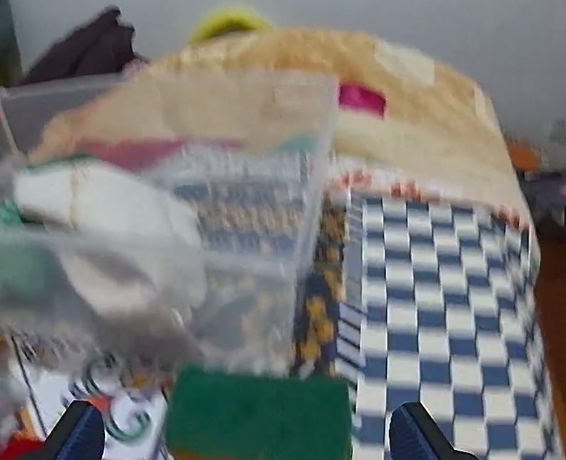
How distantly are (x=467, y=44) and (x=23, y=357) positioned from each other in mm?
1624

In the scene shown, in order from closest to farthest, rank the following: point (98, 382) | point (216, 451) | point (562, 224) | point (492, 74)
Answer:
point (216, 451) → point (98, 382) → point (562, 224) → point (492, 74)

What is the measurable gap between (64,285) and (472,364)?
0.585 feet

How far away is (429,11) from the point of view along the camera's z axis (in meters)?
1.345

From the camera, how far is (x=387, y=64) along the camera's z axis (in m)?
0.745

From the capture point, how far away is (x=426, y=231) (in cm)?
25.4

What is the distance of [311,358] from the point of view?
7.39 inches

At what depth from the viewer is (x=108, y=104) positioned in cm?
27.5

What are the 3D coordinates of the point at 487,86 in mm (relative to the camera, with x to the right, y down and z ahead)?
(767, -556, 1477)

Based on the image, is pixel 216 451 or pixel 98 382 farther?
pixel 98 382

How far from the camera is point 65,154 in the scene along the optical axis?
0.988 feet

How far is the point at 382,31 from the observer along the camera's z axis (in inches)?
55.80

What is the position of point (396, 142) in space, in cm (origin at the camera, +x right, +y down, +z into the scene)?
(16.0, -12.5, 60.3)

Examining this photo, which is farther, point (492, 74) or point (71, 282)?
point (492, 74)

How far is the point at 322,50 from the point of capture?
750mm

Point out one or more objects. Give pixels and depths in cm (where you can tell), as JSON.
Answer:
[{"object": "folded orange blanket", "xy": [329, 67], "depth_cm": 73.7}, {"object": "cream cloth pouch", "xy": [114, 210], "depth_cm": 18.3}, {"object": "clear plastic bin", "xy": [314, 160]}]

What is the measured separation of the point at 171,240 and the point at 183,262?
0.173 ft

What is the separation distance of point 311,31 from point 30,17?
4.324 feet
